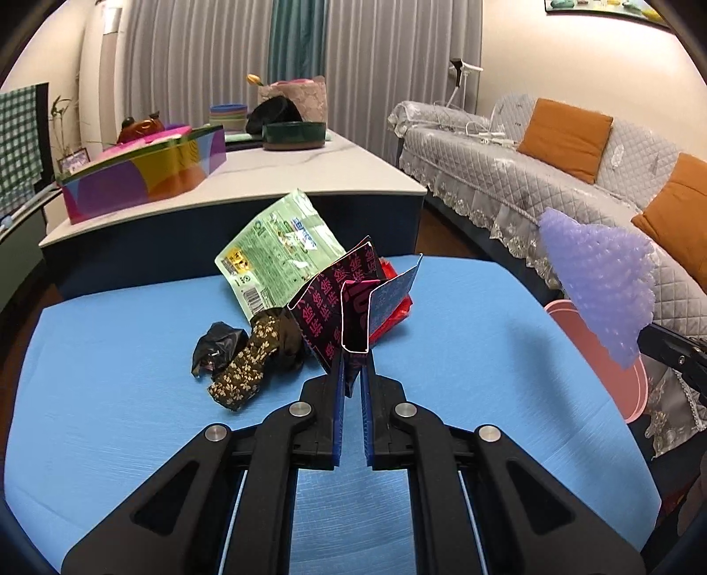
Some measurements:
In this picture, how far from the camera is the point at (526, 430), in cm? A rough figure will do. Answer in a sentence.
Relative to the camera, the point at (526, 430) sits at a depth of 17 cm.
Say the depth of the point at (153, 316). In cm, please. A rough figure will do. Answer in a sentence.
Looking through the camera, the point at (153, 316) is about 25 cm away.
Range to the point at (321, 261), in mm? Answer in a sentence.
The estimated depth of the point at (321, 261) from the camera is 251 mm.
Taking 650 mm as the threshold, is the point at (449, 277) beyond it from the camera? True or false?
false
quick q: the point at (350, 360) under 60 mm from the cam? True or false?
false
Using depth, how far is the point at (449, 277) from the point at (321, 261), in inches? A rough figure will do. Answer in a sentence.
The straight-line distance between the point at (449, 277) and the point at (321, 261) is 7 in.
